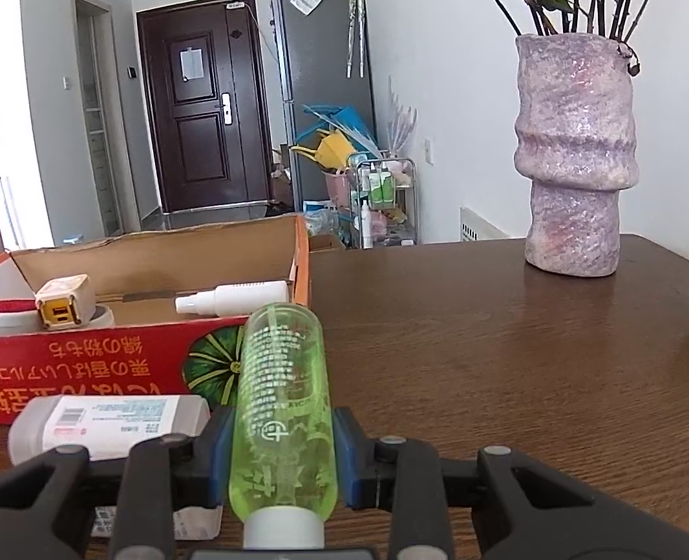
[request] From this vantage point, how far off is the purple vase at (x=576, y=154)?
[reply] It's 40.5 centimetres away.
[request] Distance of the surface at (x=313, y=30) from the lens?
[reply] I'd say 265.0 centimetres.
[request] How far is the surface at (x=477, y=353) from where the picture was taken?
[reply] I'd say 33.1 centimetres.
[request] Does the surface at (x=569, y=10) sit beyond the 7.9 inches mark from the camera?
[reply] yep
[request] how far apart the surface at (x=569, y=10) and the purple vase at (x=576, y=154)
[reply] It comes to 13.8 centimetres.
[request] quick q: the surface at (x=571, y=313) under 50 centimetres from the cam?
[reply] yep
